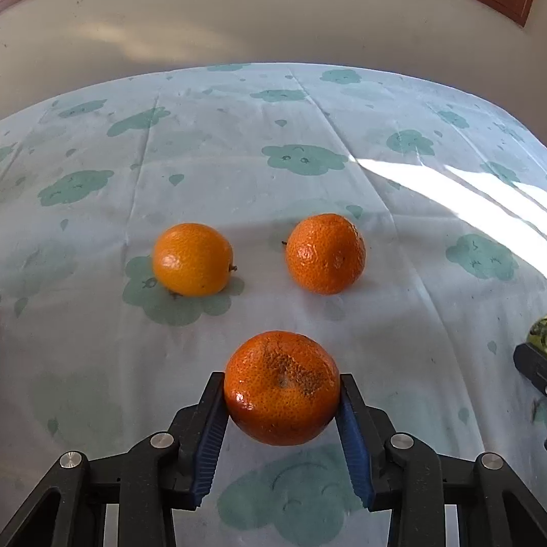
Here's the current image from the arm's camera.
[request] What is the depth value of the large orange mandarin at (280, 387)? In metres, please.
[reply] 0.095m.
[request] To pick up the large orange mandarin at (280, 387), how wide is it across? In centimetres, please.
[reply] Around 3.9cm, I'd say.
